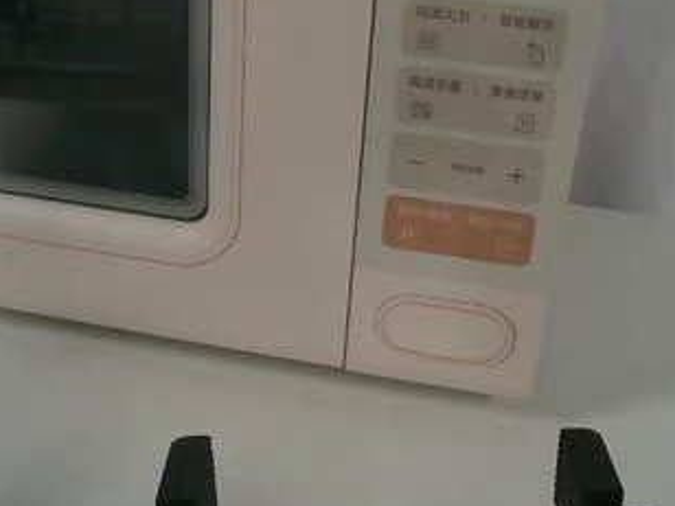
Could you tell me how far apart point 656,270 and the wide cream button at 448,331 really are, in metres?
About 0.210m
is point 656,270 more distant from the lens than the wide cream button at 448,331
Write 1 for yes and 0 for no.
1
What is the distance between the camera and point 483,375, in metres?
About 0.369m
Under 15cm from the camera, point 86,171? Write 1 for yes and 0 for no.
0
